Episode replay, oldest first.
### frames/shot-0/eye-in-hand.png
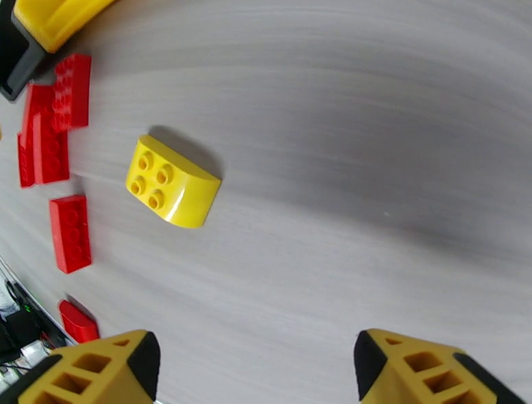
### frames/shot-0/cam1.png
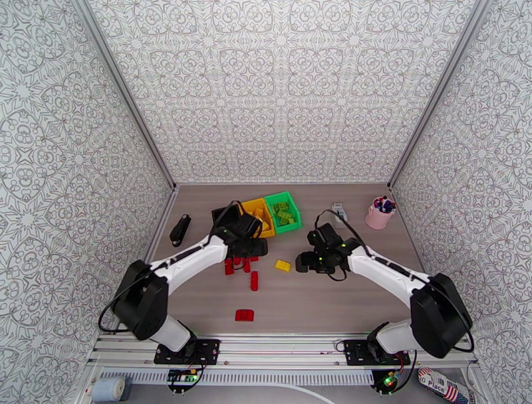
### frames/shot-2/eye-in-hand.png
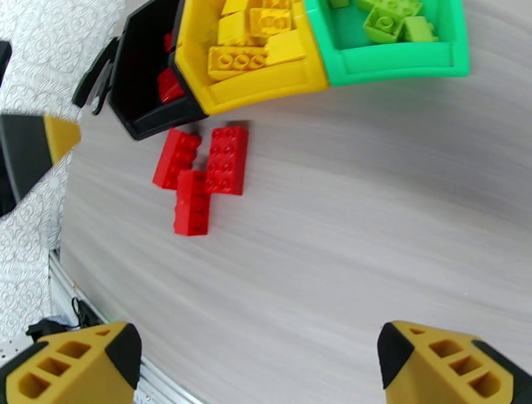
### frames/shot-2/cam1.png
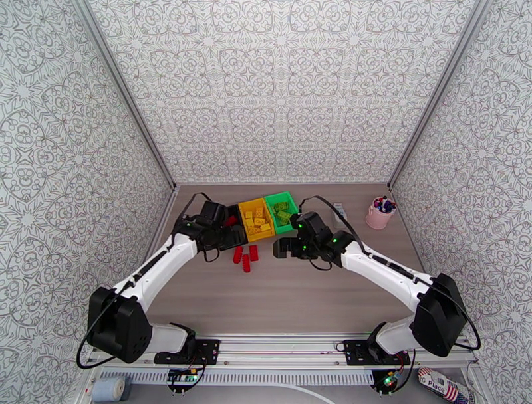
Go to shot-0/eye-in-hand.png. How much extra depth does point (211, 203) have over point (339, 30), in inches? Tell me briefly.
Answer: Around 1.7in, I think.
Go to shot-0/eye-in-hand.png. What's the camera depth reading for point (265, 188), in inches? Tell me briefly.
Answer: Around 6.0in.
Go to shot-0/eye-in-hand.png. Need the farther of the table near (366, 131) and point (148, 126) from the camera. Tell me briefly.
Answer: Probably point (148, 126).
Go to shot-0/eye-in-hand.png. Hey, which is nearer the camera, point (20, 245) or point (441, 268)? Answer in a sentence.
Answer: I'd say point (441, 268).
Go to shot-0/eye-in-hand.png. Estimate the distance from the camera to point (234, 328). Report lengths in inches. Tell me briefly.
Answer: About 6.9in.
